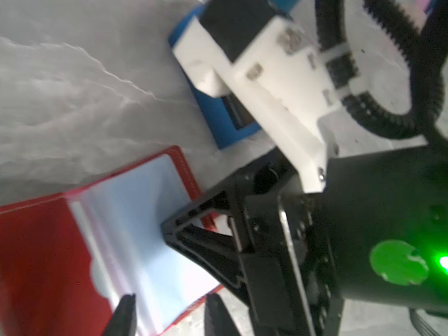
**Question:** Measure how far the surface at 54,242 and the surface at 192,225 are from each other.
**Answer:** around 81 mm

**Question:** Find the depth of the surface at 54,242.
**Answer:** around 148 mm

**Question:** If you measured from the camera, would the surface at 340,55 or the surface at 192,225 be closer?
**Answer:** the surface at 340,55

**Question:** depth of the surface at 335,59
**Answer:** around 113 mm

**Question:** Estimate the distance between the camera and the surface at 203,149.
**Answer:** around 231 mm

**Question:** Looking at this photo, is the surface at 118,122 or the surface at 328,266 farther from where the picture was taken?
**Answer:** the surface at 118,122

